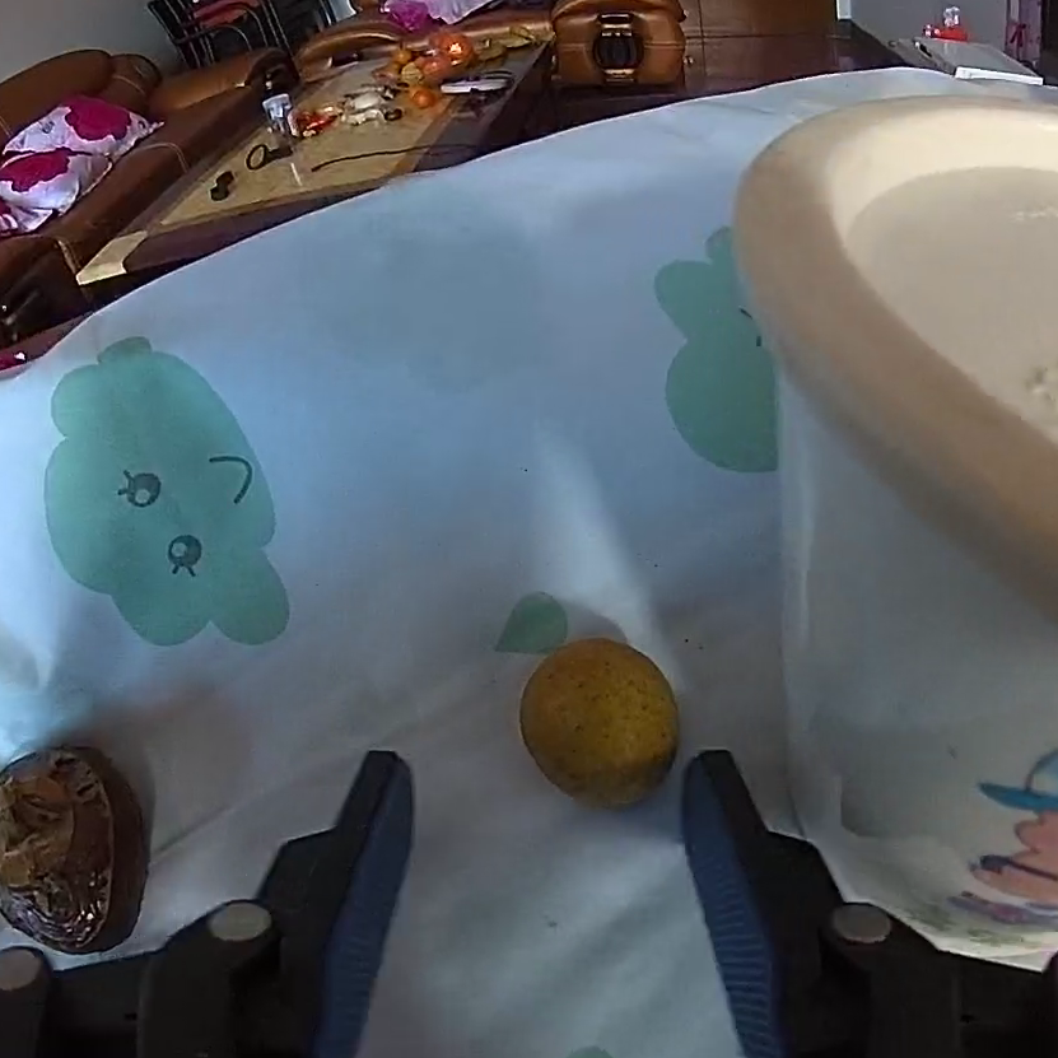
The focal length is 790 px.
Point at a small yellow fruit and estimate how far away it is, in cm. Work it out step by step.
Position in the image: (599, 714)
Edges: (565, 792), (636, 650)
Span in the image = sqrt((636 - 565)^2 + (792 - 650)^2) = 159 px
Physical span: about 2.5 cm
Distance = focal length * physical span / span in the image = 790 * 2.5 / 159 = 12.4 cm
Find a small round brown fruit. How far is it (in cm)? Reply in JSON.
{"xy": [61, 818], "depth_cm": 11.7}
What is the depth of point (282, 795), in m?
0.14
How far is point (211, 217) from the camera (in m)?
1.27
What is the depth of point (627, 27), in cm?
242.8
